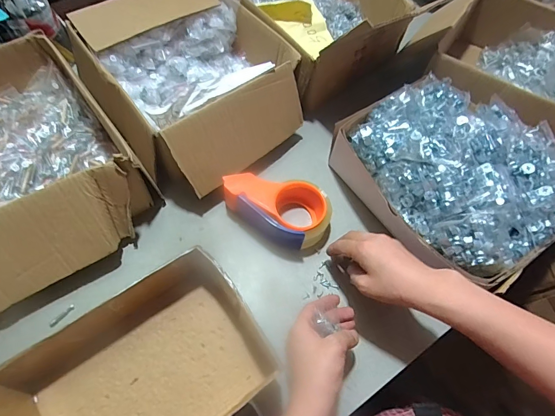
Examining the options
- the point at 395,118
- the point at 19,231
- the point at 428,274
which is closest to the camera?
the point at 428,274

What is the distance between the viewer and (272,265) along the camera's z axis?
0.519 m

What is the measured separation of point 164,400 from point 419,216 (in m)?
0.383

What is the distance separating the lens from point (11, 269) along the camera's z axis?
17.17 inches

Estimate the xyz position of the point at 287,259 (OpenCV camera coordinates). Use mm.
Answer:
(16, 78, 521)

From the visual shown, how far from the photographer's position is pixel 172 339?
1.387ft

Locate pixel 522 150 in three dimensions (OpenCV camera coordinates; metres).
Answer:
(0.323, -0.075, 0.458)

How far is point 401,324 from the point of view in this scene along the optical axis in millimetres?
491

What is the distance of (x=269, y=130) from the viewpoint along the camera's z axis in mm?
563

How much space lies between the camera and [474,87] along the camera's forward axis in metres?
0.566

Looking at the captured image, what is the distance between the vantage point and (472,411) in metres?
1.052

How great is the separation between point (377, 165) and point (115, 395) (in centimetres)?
43.7

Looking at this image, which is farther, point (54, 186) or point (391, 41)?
point (391, 41)

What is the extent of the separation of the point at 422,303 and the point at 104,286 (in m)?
0.421

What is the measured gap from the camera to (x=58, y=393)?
0.398 metres

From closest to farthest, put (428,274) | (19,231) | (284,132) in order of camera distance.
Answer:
1. (428,274)
2. (19,231)
3. (284,132)

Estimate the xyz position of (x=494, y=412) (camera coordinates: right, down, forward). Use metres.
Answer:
(0.604, 0.572, 0.968)

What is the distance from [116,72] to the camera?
55.8cm

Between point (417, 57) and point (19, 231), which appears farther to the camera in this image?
point (417, 57)

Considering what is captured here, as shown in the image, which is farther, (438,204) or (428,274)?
(438,204)

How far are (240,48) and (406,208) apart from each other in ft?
1.416

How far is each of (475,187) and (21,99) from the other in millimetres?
706

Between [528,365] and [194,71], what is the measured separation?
0.625 meters
